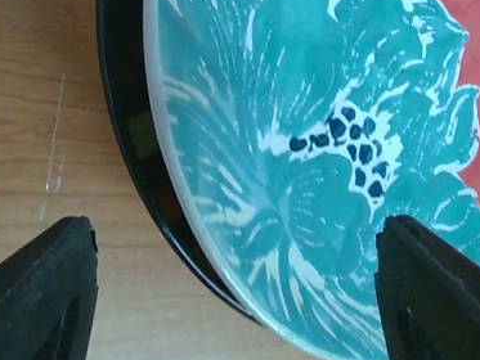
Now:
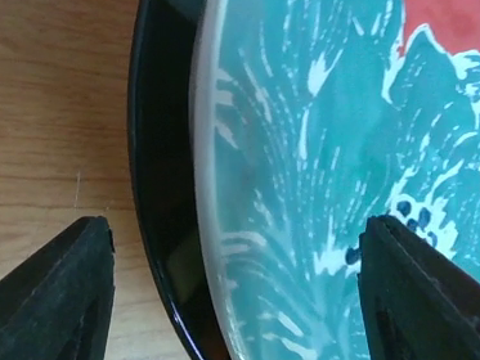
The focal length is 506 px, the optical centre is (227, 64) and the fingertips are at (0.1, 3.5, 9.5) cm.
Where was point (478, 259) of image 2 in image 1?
[424, 174]
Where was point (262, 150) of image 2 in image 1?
[207, 29]
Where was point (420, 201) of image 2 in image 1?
[364, 110]
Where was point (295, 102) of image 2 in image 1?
out of view
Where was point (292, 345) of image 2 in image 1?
[231, 194]
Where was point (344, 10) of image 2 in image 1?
out of view
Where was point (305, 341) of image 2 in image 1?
[245, 197]
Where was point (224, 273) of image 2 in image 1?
[165, 109]
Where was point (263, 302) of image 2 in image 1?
[203, 149]
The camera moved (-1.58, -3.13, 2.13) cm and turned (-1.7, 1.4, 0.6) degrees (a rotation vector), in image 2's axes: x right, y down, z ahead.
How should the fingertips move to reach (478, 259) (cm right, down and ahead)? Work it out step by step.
Same point in image 1: (424, 174)
Lens distortion: small
With the camera's turn undone = (424, 174) rotated by (1.7, -1.4, -0.6) degrees = (410, 155)
Disparity in y = 155 - 259 = -104 px
Pixels from centre = 155 - 64 = 91 px
Depth = (focal length * move down - pixels from centre * move ahead) / disparity = (506 * (-3.13) - 91 * 2.13) / (-104) = (-1583.78 - 193.83) / (-104) = -1777.61 / (-104) = 17.1 cm
Right of the camera = (x - centre x) * depth / focal length = (478 - 227) * 17.1 / 506 = 8.5 cm
Down from the camera = (y - centre y) * depth / focal length = (259 - 64) * 17.1 / 506 = 6.6 cm
Offset = (right, down, depth) - fingertips = (8.5, 6.6, 17.1) - (0.1, 3.5, 9.5) = (8.4, 3.1, 7.6) cm
Is that point where the fingertips would close? no
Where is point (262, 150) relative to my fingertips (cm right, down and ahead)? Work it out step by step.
Same point in image 1: (207, 29)
Lens distortion: small
With the camera's turn undone = (207, 29) rotated by (1.7, -1.4, -0.6) degrees = (194, 14)
Disparity in y = 14 - 150 = -136 px
Pixels from centre = 14 - 64 = -50 px
Depth = (focal length * move down - pixels from centre * move ahead) / disparity = (506 * (-3.13) - (-50) * 2.13) / (-136) = (-1583.78 - (-106.5)) / (-136) = -1477.28 / (-136) = 10.9 cm
Right of the camera = (x - centre x) * depth / focal length = (262 - 227) * 10.9 / 506 = 0.8 cm
Down from the camera = (y - centre y) * depth / focal length = (150 - 64) * 10.9 / 506 = 1.9 cm
Offset = (right, down, depth) - fingertips = (0.8, 1.9, 10.9) - (0.1, 3.5, 9.5) = (0.7, -1.6, 1.4) cm
Is that point where the fingertips would close? no
